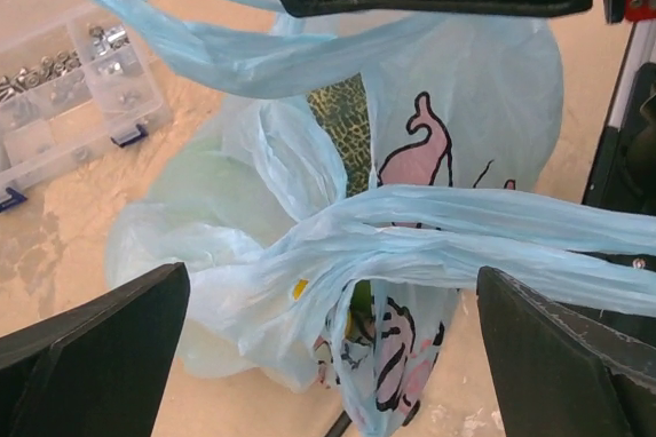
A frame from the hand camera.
The gap between the jaw tips and the bag at pixel 402,148 is about 9 cm.
